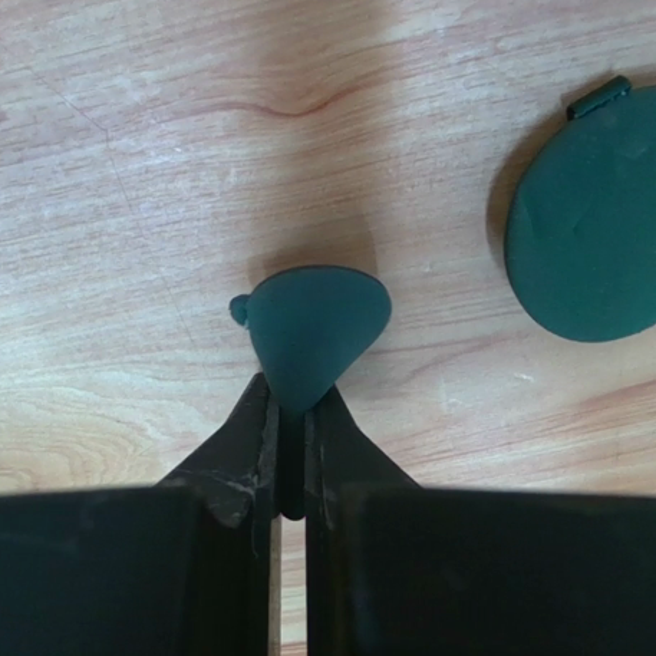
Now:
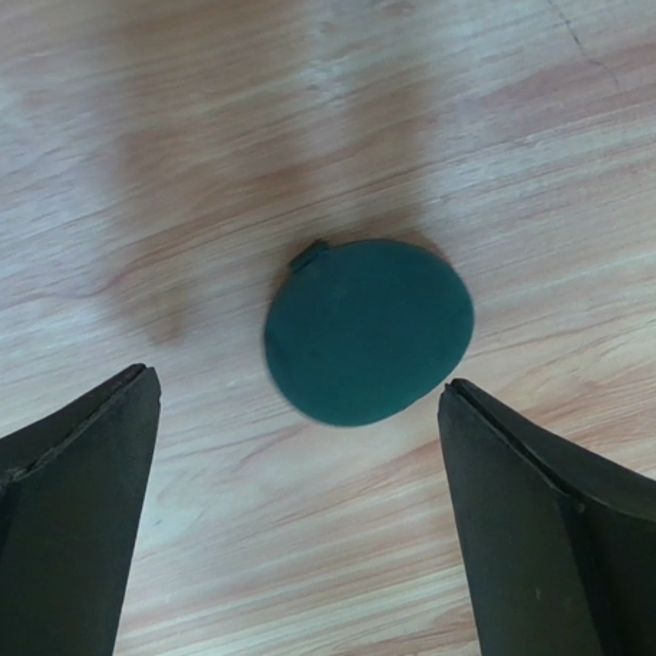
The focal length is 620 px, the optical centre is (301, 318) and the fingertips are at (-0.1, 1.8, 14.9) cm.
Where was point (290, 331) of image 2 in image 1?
[554, 195]
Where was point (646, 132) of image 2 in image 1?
out of view
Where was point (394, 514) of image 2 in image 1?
[564, 468]
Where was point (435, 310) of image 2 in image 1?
out of view
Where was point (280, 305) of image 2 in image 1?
[547, 160]
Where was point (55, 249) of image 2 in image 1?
[268, 39]
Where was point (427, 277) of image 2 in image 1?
out of view
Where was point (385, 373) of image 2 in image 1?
out of view
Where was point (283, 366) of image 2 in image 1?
[534, 243]
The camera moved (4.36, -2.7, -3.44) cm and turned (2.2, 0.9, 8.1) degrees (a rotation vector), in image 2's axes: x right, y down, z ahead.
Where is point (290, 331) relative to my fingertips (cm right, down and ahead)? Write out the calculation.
Match in image 1: (554, 195)
Lens distortion: small
With the camera's turn undone = (554, 195) rotated by (-2.2, -0.9, -8.1) degrees = (523, 187)
Parallax in x = 523 - 290 = 233 px
Pixels from centre = 523 - 301 = 222 px
Depth = (focal length × move right - pixels from centre × move ahead) / parallax = (620 × 4.36 - 222 × (-3.44)) / 233 = (2703.2 - (-763.68)) / 233 = 3466.88 / 233 = 14.9 cm
Right of the camera = (x - centre x) × depth / focal length = (290 - 301) × 14.9 / 620 = -0.3 cm
Down from the camera = (y - centre y) × depth / focal length = (331 - 318) × 14.9 / 620 = 0.3 cm
Offset = (right, down, depth) - fingertips = (-0.3, 0.3, 14.9) - (-0.1, 1.8, 14.9) = (-0.2, -1.5, 0.0) cm
Is that point where the fingertips would close? maybe
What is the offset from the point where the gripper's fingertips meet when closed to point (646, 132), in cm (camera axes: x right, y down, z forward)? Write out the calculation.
Match in image 1: out of view, so can't triangulate
Estimated depth ≈ 13.8 cm
Right of the camera = (x - centre x) × depth / focal length = (646 - 301) × 13.8 / 620 = 7.7 cm
Down from the camera = (y - centre y) × depth / focal length = (132 - 318) × 13.8 / 620 = -4.1 cm
Offset = (right, down, depth) - fingertips = (7.7, -4.1, 13.8) - (-0.1, 1.8, 14.9) = (7.8, -5.9, -1.1) cm
Is that point where the fingertips would close? no
